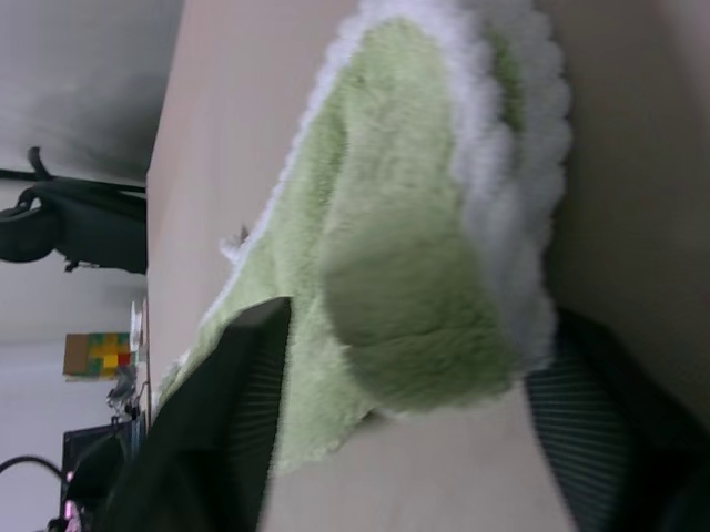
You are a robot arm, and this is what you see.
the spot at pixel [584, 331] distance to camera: 7.4cm
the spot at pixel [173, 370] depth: 35.1cm
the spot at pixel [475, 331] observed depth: 7.7cm
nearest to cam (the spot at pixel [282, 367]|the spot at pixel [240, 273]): The spot at pixel [282, 367]
